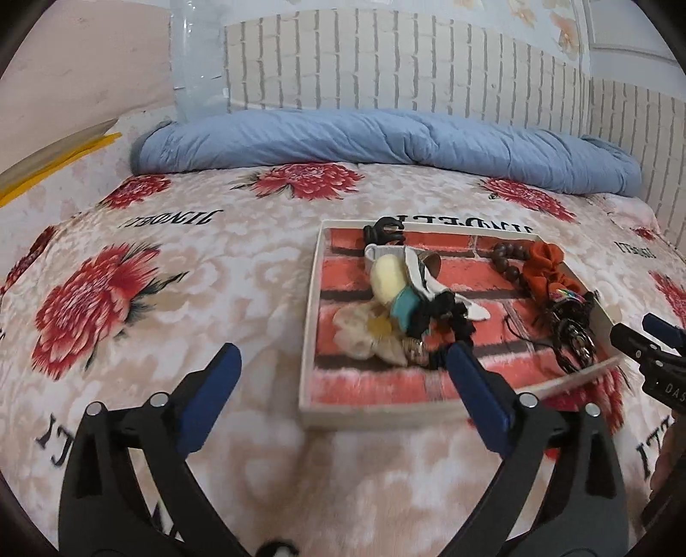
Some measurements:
Tell me the distance from the viewpoint to the black scrunchie @ (x=446, y=315). Give it in mm. Reply in plain English.
=> The range from the camera to the black scrunchie @ (x=446, y=315) is 210mm.
Range to the cream flower @ (x=365, y=334)? Give it in mm. Reply in plain English.
=> The cream flower @ (x=365, y=334) is at a depth of 194mm.
Work out how far the white tray @ (x=310, y=309) is from the camera's viewpoint. Give it in mm. Reply in plain English.
=> The distance between the lens and the white tray @ (x=310, y=309) is 199mm.
Any idea how far the cream flower @ (x=365, y=334) is from the spot at pixel (x=284, y=336)? Give it in mm. Reply in plain English.
=> Going straight from the cream flower @ (x=365, y=334) to the spot at pixel (x=284, y=336) covers 71mm.
depth of the rolled blue blanket @ (x=386, y=142)
Give it in mm. Reply in plain English.
=> Measured from the camera, the rolled blue blanket @ (x=386, y=142) is 647mm away.
Which is closest to the camera between the spot at pixel (x=138, y=238) and the floral cover @ (x=129, y=300)? Reply in plain English.
=> In the depth comparison of the spot at pixel (x=138, y=238) and the floral cover @ (x=129, y=300), the closer one is the floral cover @ (x=129, y=300).
Which is at a greater distance from the camera, the spot at pixel (x=284, y=336) or the spot at pixel (x=344, y=256)? Reply in plain English.
=> Comparing the spot at pixel (x=284, y=336) with the spot at pixel (x=344, y=256), the object at greater depth is the spot at pixel (x=344, y=256).
